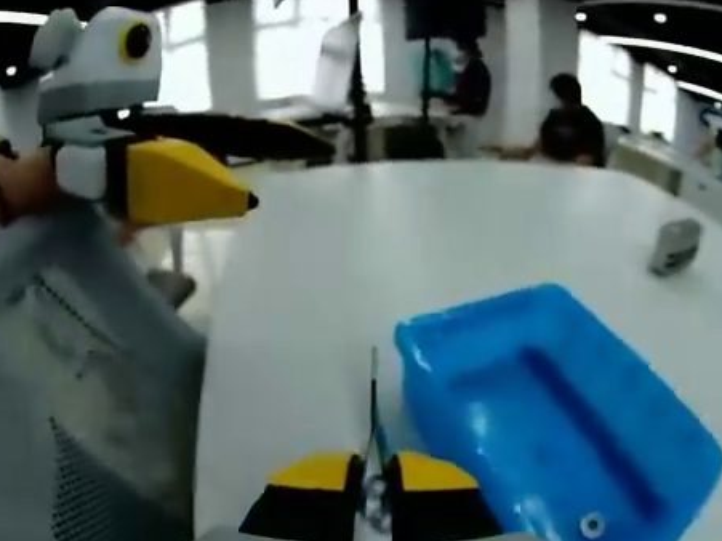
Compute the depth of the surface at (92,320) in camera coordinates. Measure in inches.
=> around 6.3 in
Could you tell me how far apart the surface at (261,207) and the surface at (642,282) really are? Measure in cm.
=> around 53.5 cm
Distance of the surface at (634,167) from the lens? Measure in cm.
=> around 212.3 cm
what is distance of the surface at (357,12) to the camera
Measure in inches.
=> around 26.4 in
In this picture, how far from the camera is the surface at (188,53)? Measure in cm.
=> around 305.7 cm
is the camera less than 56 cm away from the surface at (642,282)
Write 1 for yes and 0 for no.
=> 1
